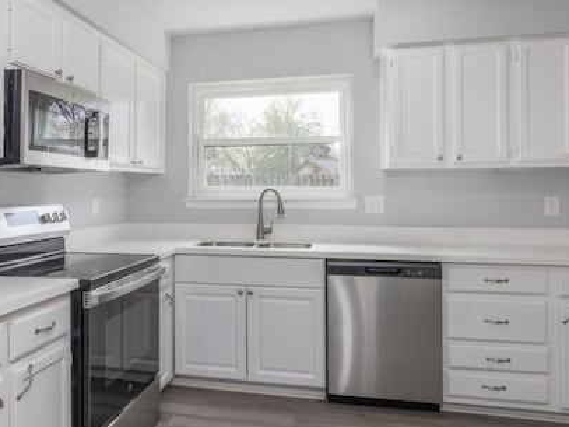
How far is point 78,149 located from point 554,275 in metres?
2.49

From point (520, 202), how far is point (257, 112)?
184 centimetres

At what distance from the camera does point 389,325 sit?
2924mm

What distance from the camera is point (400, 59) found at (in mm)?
3215

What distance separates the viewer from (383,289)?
115 inches

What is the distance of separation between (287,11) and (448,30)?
99 centimetres

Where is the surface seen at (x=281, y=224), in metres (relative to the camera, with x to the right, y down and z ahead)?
(-0.03, 0.08, 3.64)

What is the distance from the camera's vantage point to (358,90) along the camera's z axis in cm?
357

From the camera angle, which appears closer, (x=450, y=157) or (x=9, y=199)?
(x=9, y=199)

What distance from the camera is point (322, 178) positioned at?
3691 mm

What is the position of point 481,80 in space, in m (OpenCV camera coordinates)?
(1.15, -0.79, 3.15)

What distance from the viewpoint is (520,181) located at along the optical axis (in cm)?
341

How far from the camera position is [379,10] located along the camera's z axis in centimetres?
321

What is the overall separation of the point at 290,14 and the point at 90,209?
1.85m

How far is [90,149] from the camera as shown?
2.41 metres

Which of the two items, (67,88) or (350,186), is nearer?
(67,88)

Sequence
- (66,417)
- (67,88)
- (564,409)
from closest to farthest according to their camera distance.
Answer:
(66,417), (67,88), (564,409)

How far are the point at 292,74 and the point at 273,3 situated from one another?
23.1 inches

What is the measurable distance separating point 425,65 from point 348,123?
0.65 meters

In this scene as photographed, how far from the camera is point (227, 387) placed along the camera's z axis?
314 centimetres

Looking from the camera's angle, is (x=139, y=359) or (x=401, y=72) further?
(x=401, y=72)

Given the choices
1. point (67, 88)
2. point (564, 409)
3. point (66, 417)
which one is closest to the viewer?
point (66, 417)

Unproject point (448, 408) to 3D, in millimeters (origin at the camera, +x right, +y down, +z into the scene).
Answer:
(890, 1073, 2989)
